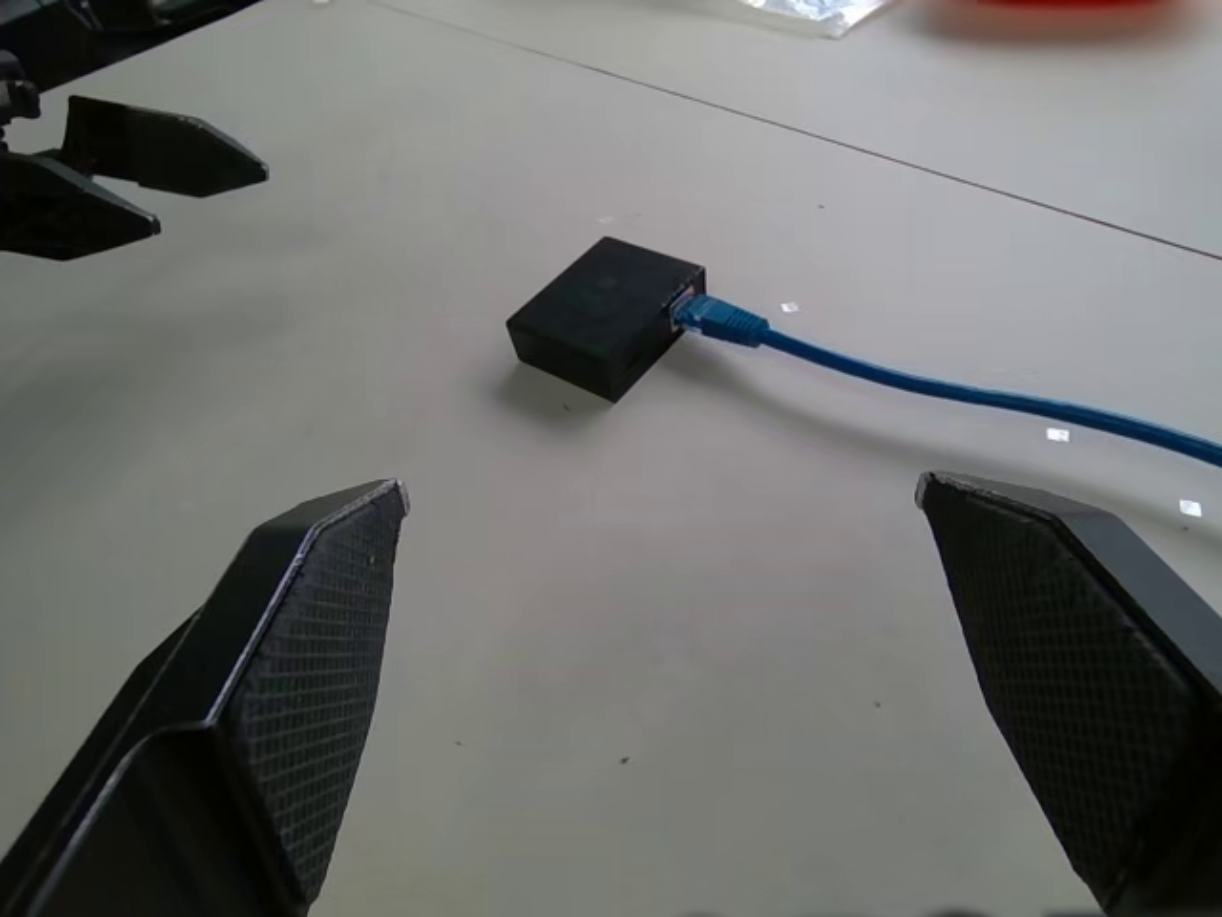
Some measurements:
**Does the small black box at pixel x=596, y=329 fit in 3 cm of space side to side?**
nope

